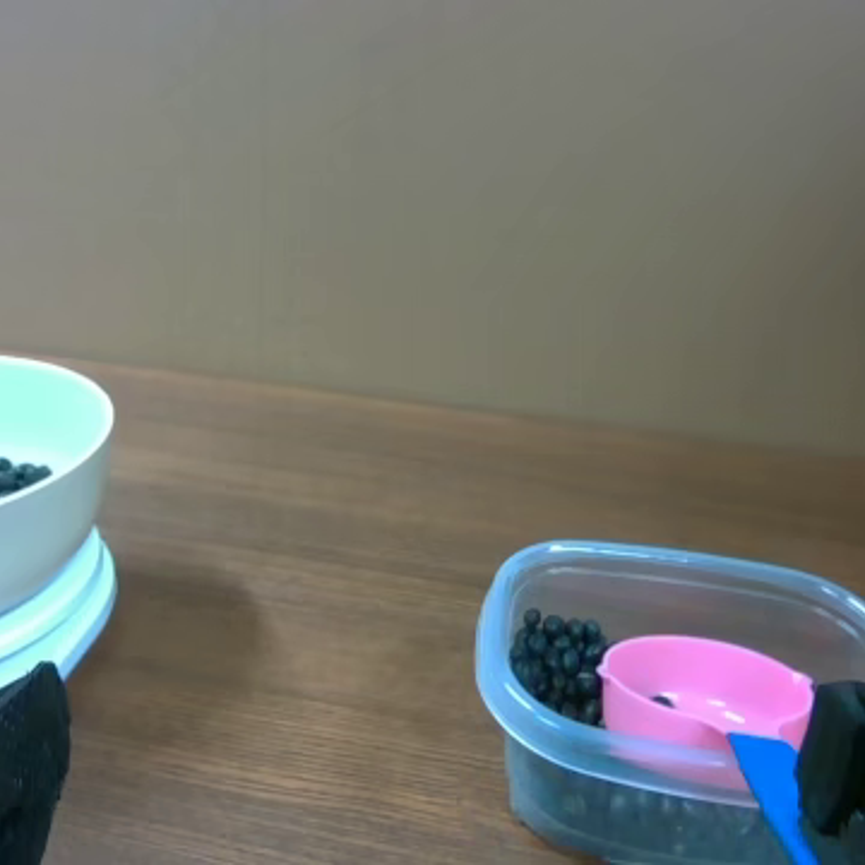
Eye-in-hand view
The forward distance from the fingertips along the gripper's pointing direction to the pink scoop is 6.6 in.
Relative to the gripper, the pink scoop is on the right.
